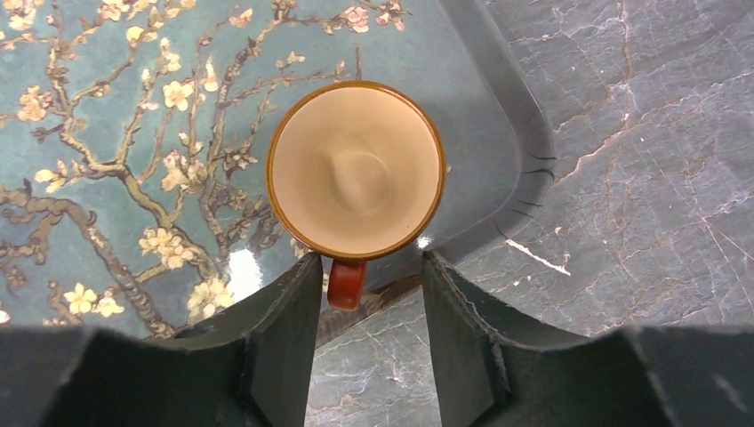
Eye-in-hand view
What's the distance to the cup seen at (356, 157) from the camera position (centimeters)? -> 14.6 cm
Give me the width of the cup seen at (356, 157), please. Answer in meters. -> 0.063 m
